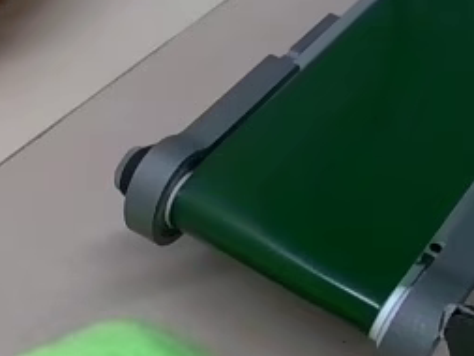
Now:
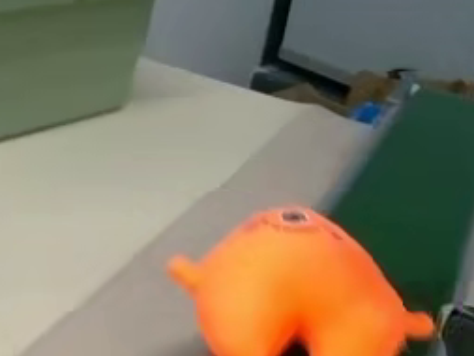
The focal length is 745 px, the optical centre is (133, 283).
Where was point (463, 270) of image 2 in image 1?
out of view
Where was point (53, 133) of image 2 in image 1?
out of view
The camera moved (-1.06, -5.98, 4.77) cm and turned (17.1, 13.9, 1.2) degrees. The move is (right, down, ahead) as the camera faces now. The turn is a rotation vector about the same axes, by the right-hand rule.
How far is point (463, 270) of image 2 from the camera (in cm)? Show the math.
Match in image 1: out of view, so can't triangulate
Estimated depth: about 40.2 cm
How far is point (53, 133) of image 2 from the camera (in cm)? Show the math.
Match in image 1: out of view, so can't triangulate
Estimated depth: about 66.2 cm
